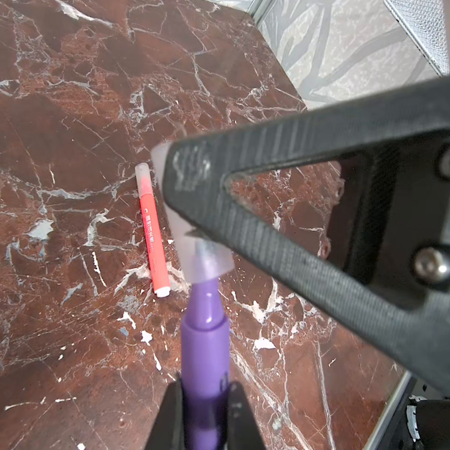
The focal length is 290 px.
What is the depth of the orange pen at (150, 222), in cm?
29.2
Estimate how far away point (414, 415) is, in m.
0.359
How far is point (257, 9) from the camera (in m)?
0.684
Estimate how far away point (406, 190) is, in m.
0.071
